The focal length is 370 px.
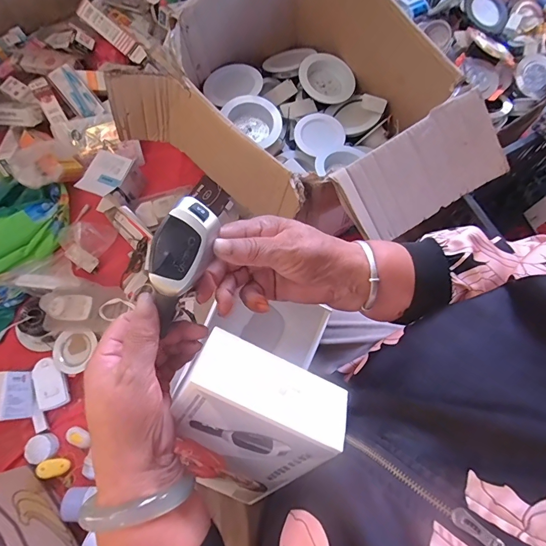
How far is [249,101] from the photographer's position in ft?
2.633

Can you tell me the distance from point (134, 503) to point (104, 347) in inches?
4.13

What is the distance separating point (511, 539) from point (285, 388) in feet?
0.488

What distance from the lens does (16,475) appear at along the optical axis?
694mm

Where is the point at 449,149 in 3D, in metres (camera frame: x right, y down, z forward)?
(0.296, -0.207, 0.619)

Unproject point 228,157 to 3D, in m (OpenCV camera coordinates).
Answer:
(-0.080, -0.207, 0.661)

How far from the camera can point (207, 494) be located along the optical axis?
0.368 m

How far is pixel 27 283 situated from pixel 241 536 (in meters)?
0.770

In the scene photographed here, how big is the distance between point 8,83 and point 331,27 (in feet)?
2.906

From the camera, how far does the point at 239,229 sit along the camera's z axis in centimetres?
30.0

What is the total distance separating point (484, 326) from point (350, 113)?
734 mm

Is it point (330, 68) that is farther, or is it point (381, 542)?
point (330, 68)

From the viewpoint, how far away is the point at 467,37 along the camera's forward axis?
0.726 meters

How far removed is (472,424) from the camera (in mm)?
200

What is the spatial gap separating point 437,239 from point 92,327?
0.730m

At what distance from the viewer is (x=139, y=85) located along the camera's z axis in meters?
0.671

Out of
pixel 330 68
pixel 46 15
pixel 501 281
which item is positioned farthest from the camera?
pixel 46 15

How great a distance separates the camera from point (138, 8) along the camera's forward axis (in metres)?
1.084

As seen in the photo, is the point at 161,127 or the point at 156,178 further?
the point at 156,178

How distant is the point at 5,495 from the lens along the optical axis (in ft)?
2.064

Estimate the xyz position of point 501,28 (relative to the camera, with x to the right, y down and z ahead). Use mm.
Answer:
(486, -519, 785)

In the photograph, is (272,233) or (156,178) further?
(156,178)

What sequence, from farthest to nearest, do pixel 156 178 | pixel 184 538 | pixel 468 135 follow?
pixel 156 178 → pixel 468 135 → pixel 184 538
